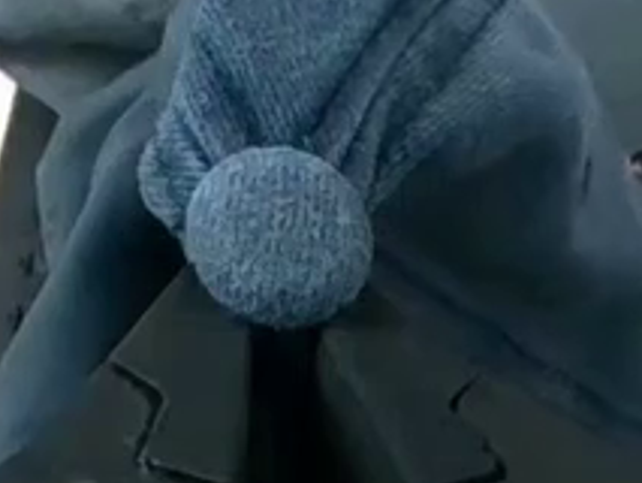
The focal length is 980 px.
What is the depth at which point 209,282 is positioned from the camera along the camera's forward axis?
9.1 cm

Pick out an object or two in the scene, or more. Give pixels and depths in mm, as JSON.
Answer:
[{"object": "top button", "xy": [281, 227], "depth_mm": 90}]

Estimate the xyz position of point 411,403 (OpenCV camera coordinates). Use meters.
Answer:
(0.006, 0.011, 0.073)

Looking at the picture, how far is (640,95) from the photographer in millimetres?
279

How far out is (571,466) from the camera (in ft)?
0.215

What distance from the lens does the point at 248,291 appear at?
0.294 ft

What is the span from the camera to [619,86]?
278mm

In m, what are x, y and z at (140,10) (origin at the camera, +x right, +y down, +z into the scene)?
(-0.048, -0.061, 0.251)

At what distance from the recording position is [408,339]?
3.30 inches

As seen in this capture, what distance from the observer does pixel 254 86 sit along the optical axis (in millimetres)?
109

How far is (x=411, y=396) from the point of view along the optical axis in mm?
74
